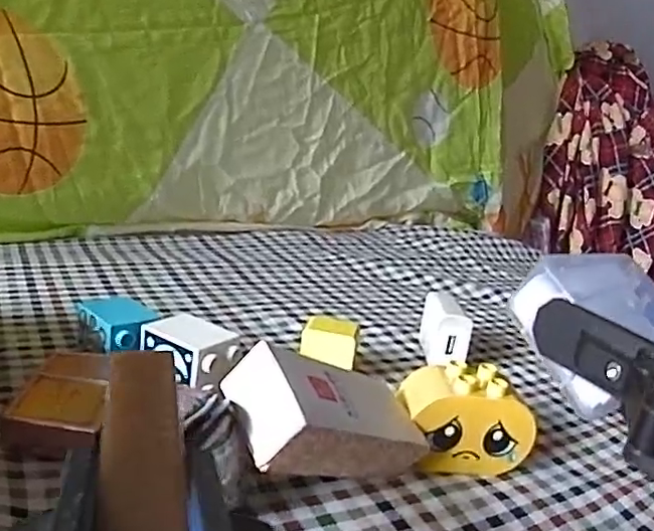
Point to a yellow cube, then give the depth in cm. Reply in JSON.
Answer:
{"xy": [331, 343], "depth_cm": 32.5}

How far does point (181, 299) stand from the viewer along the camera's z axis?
42.4cm

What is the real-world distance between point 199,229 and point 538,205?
0.564m

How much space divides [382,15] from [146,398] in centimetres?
61.5

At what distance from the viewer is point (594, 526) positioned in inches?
9.27

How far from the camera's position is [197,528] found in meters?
0.088

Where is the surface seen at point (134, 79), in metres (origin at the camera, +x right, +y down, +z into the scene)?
(-0.160, -0.164, 0.500)

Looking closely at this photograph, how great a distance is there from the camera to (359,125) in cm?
66.3

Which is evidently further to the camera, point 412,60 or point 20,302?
point 412,60

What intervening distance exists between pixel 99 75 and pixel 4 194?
0.130 m

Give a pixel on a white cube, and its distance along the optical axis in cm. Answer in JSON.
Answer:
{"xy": [193, 351], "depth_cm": 27.5}

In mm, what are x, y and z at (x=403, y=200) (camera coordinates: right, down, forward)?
(93, -76, 729)

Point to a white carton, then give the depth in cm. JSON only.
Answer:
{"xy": [319, 421], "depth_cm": 20.0}

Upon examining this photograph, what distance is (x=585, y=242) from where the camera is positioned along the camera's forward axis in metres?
0.857

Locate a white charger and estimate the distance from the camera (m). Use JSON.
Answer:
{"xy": [447, 331], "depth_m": 0.364}

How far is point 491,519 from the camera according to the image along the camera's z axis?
0.233 metres

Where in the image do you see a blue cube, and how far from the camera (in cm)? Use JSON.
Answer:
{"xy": [118, 321], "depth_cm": 29.3}

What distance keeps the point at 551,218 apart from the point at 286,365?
78.2 cm

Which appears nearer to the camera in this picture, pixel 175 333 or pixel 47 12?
pixel 175 333

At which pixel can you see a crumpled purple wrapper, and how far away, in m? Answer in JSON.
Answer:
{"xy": [218, 421], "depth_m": 0.207}

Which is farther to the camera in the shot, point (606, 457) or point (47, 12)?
point (47, 12)

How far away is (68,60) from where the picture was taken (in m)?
0.459

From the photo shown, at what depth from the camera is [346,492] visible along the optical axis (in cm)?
23.7
